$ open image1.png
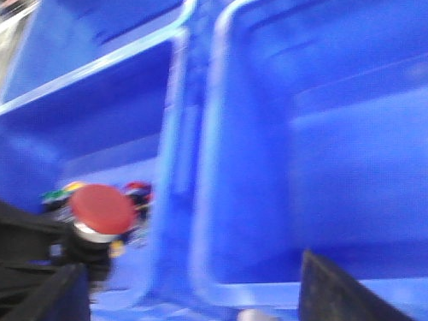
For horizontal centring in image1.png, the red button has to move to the right.
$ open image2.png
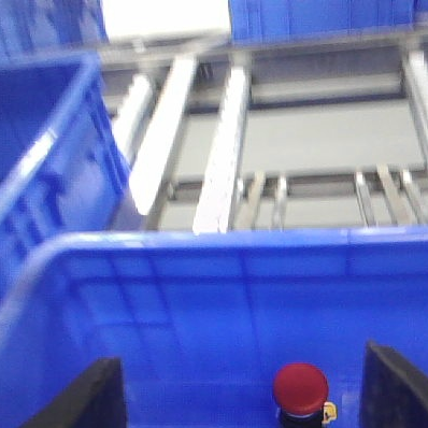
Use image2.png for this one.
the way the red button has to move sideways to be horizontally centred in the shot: left.
